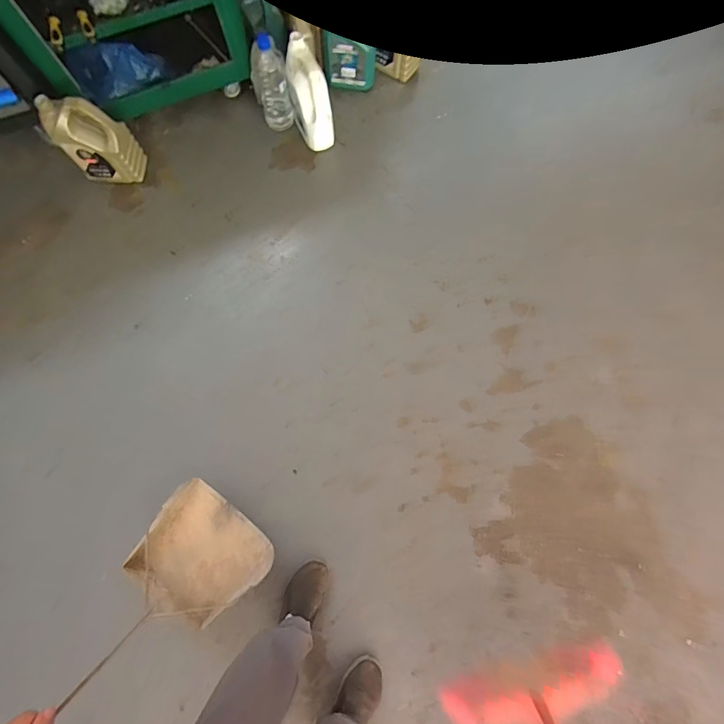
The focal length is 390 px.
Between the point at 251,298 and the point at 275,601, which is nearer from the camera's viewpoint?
the point at 275,601

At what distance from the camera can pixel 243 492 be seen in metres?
1.142

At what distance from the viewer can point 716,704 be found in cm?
105.2

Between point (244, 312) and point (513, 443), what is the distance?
96.6 centimetres

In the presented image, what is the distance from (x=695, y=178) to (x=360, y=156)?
4.246 feet

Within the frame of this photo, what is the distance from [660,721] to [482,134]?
1.945 metres

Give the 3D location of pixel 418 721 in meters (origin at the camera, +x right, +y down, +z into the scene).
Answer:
(0.151, 0.959, 1.029)

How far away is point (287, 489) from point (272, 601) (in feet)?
0.994

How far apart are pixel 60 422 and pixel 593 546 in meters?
1.758

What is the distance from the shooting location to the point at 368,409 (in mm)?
1229

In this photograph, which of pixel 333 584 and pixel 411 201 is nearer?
pixel 333 584

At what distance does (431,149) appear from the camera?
1483 mm

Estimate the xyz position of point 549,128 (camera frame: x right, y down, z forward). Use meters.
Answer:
(0.695, -0.867, 1.430)

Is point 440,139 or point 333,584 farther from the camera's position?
point 440,139

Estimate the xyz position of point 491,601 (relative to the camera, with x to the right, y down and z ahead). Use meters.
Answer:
(0.368, 0.683, 1.100)

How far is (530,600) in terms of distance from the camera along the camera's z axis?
1091 millimetres

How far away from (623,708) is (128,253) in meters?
2.036

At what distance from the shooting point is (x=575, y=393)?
4.162ft

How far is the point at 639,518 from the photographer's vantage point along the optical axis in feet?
3.829

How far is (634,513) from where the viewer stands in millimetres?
1169

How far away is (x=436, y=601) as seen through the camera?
1.097 meters
